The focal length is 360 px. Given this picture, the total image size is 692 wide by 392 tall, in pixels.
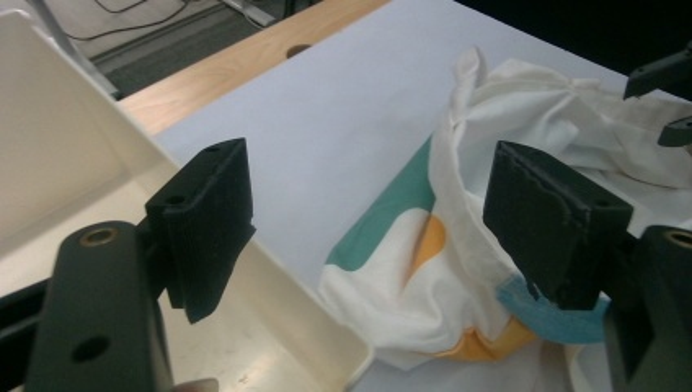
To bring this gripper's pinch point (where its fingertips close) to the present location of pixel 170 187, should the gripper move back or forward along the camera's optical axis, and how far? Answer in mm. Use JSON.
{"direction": "back", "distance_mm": 26}

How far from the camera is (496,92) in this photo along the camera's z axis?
274mm

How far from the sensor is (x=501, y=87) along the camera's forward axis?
0.278 metres

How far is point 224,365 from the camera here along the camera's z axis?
0.780ft

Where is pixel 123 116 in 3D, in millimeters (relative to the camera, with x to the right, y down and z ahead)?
(-114, -41, 180)

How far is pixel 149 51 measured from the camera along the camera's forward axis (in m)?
1.470

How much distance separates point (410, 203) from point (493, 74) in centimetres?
19.7

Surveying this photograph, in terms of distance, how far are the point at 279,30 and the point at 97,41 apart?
141.7 cm

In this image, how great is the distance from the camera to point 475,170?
0.282m

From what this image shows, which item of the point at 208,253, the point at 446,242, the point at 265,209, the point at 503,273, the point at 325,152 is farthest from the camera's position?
the point at 325,152

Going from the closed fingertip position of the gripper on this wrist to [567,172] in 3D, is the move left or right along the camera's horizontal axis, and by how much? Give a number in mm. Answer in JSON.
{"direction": "right", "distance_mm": 50}

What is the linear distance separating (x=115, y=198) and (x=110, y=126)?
0.091 metres

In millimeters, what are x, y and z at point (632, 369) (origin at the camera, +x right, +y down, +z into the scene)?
(52, 31, 63)

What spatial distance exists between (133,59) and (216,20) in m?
0.428

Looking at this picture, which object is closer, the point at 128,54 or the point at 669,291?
the point at 669,291

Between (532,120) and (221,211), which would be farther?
(532,120)

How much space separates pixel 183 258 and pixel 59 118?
0.870 feet

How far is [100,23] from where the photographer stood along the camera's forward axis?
1559mm

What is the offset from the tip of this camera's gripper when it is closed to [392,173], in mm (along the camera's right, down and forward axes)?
(41, -17, 240)

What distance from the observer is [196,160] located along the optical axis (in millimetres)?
95

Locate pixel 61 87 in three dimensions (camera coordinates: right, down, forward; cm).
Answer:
(-20.2, -7.7, 24.9)

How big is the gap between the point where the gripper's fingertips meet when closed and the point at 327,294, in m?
0.155

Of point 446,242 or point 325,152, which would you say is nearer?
point 446,242

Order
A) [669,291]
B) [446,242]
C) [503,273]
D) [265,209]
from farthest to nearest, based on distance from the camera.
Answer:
[265,209]
[446,242]
[503,273]
[669,291]

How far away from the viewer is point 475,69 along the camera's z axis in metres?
0.248

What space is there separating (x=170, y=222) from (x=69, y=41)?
179.2 cm

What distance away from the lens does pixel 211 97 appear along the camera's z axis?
0.422 m
